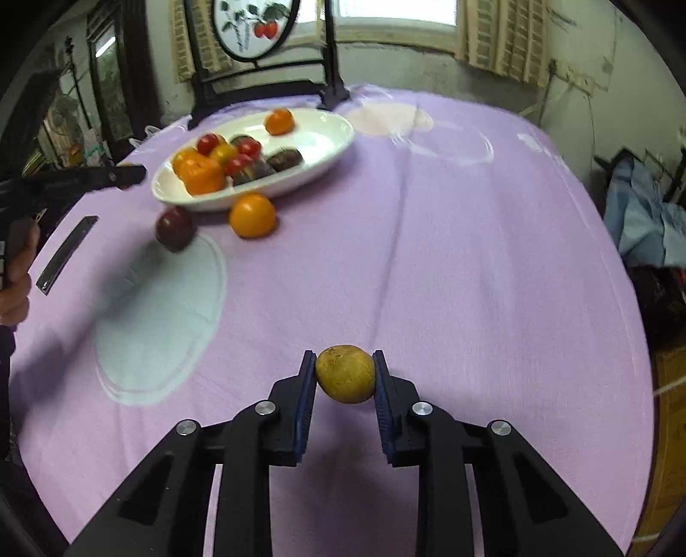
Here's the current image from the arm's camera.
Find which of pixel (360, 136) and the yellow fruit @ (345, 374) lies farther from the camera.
Pixel (360, 136).
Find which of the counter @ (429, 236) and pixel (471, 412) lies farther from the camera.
The counter @ (429, 236).
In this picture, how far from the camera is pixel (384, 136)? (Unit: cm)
32.0 centimetres.
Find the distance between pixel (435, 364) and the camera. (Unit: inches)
5.6 inches.
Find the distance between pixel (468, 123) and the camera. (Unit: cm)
34.3 centimetres.
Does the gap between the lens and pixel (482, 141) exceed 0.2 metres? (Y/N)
Y.
